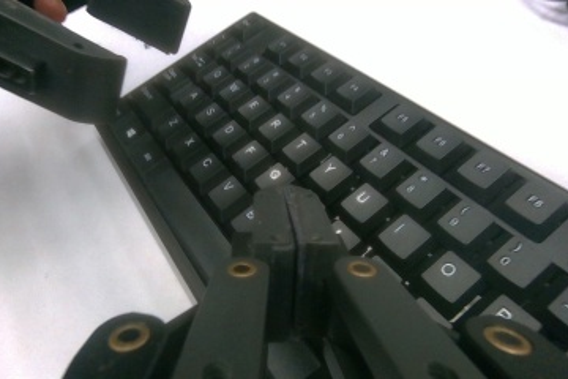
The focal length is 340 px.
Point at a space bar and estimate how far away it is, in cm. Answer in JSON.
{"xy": [204, 243], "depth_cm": 14.2}
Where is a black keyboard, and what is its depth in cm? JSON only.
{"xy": [261, 116], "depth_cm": 17.1}
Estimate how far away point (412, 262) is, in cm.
11.7
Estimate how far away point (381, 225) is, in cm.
12.7
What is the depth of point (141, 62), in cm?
25.8
